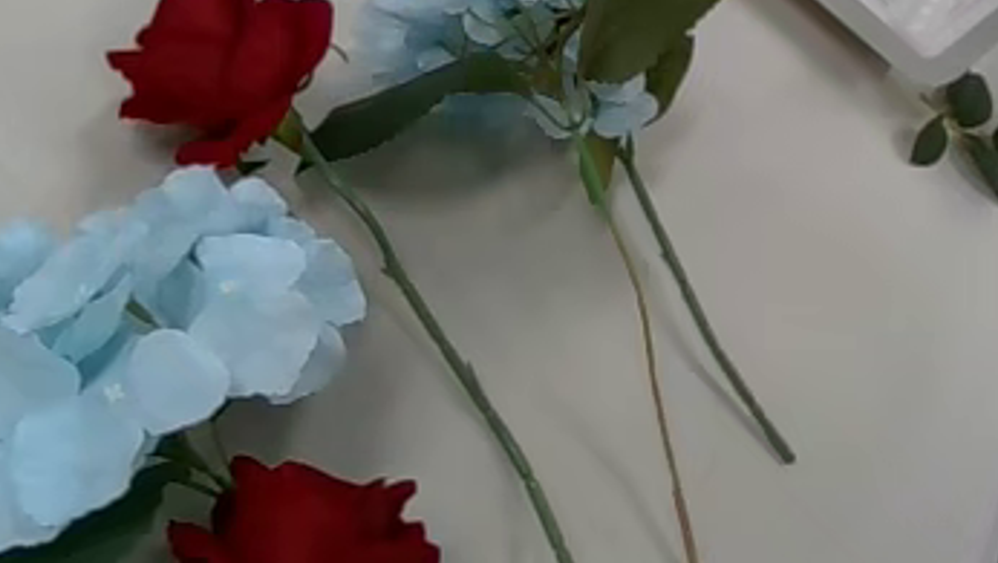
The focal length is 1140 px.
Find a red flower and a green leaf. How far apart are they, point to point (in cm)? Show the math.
Red flower: at (217, 56), depth ≈ 44.3 cm
Green leaf: at (638, 7), depth ≈ 51.5 cm
Gap in the image plane ≈ 17.3 cm
Depth gap = 51.5 − 44.3 = 7.2 cm
Total distance = √(gap in the image plane² + depth gap²) = √(17.3² + 7.2²) = 18.7 cm
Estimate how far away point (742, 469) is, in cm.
51.6
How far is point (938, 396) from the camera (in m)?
0.599
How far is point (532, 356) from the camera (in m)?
0.501
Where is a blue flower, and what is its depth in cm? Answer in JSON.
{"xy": [38, 385], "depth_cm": 31.8}
